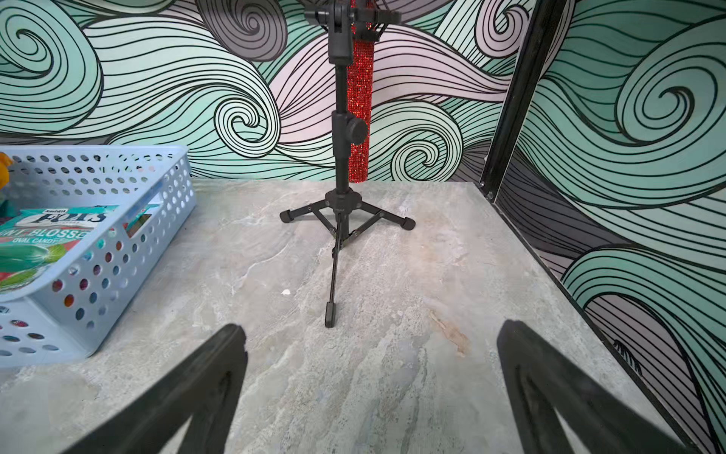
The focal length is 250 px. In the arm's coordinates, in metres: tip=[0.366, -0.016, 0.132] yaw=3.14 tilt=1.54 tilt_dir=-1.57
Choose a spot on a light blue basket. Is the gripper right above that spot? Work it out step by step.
Light blue basket: pixel (118, 267)
Where the gripper would land: below the picture
Gap right in the picture ≈ -0.244 m
Gap up in the picture ≈ 0.142 m
Picture right, in the arm's axes = (cos(yaw), sin(yaw)) = (cos(3.14), sin(3.14)) = (-1.000, 0.002)
Picture up, in the arm's axes = (-sin(yaw), cos(yaw)) = (-0.002, -1.000)
Move = gap right * picture right + gap up * picture up = -0.244 * (-1.000, 0.002) + 0.142 * (-0.002, -1.000) = (0.244, -0.142) m
Target = tip + move = (0.366, -0.016) + (0.244, -0.142) = (0.610, -0.158) m
Distance to move = sqrt(0.244^2 + (-0.142)^2) = 0.282 m
Lined up (within 0.02 m)? 0.282 >= 0.02, so no
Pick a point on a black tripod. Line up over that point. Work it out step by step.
Black tripod: pixel (341, 157)
Where the gripper would land: below the picture
Gap right in the picture ≈ -0.031 m
Gap up in the picture ≈ 0.234 m
Picture right, in the arm's axes = (cos(yaw), sin(yaw)) = (cos(3.14), sin(3.14)) = (-1.000, 0.002)
Picture up, in the arm's axes = (-sin(yaw), cos(yaw)) = (-0.002, -1.000)
Move = gap right * picture right + gap up * picture up = -0.031 * (-1.000, 0.002) + 0.234 * (-0.002, -1.000) = (0.031, -0.234) m
Target = tip + move = (0.366, -0.016) + (0.031, -0.234) = (0.397, -0.250) m
Distance to move = sqrt(0.031^2 + (-0.234)^2) = 0.236 m
Lined up already (within 0.02 m)? 0.236 >= 0.02, so no
